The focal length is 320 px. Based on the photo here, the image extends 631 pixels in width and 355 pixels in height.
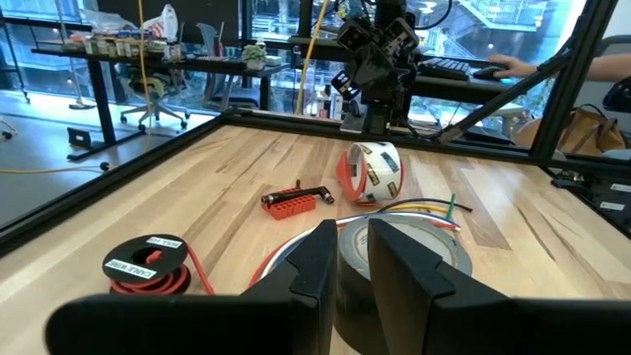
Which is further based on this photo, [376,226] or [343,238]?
[343,238]

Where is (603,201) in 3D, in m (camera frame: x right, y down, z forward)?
(0.625, 0.046, 0.691)

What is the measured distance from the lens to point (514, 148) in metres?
0.740

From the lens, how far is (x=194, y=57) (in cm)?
206.7

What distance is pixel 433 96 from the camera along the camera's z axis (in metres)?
1.024

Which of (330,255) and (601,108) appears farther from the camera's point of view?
(601,108)

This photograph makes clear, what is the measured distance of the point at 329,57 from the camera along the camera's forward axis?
109.0 centimetres

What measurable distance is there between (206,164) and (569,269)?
0.543m

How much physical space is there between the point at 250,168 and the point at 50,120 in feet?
12.464

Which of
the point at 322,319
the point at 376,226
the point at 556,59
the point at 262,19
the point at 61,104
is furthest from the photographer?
the point at 61,104

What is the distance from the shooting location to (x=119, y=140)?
2936 mm

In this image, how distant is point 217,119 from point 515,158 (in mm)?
684

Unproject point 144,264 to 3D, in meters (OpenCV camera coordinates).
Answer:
(-0.154, 0.074, 0.280)

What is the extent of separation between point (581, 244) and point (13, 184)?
2.868m

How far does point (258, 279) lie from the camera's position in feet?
1.023

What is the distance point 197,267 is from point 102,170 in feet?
8.250

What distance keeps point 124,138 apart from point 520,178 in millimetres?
3283

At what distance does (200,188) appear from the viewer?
0.475 meters

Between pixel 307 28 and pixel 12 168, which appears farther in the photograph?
pixel 12 168

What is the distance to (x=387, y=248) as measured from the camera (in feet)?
0.264

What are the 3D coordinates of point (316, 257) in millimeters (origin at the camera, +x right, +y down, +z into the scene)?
(0, 18, 74)

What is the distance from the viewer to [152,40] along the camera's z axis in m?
2.127

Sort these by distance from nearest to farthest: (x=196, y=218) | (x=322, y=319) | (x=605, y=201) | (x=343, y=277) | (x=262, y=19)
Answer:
(x=322, y=319), (x=343, y=277), (x=196, y=218), (x=605, y=201), (x=262, y=19)
